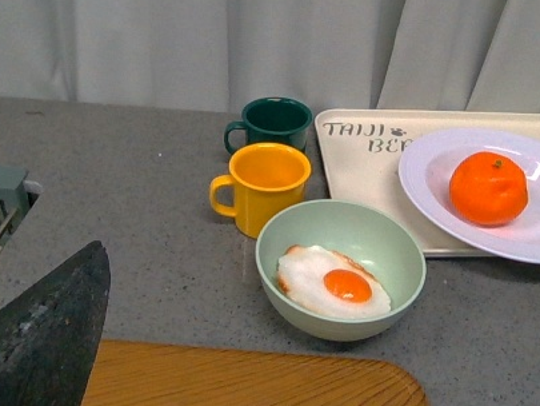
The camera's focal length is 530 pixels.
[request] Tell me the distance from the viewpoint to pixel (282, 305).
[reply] Roughly 39.5 cm from the viewpoint.
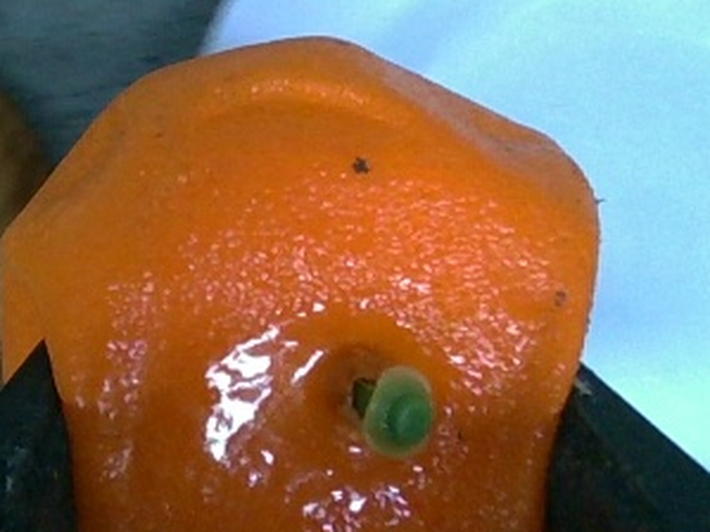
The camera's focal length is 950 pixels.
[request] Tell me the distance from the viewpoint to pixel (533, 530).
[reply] Roughly 9.5 cm from the viewpoint.
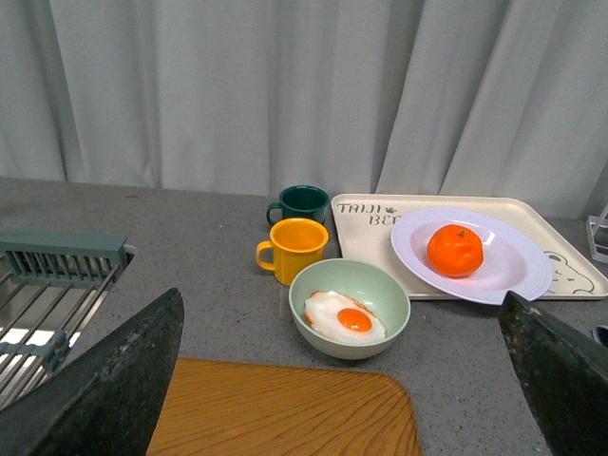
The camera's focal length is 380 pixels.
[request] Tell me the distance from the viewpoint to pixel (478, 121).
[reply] Roughly 62.2 cm from the viewpoint.
